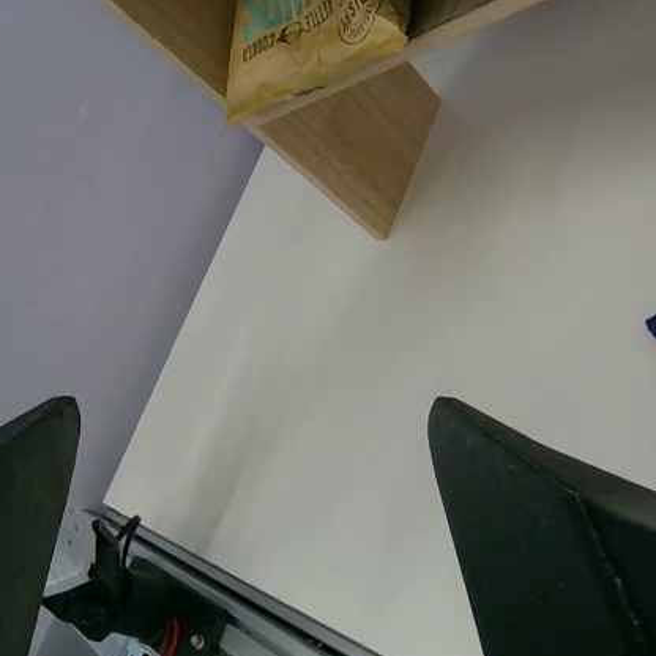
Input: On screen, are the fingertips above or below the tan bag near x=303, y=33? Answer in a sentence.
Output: In the camera image, the fingertips are below the tan bag near x=303, y=33.
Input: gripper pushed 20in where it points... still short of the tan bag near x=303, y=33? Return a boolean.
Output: false
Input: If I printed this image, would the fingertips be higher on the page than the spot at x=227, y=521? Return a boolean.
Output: True.
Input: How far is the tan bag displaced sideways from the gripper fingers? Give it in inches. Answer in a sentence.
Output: The arm's lateral step to align the jaws with the tan bag is 1.5in right.
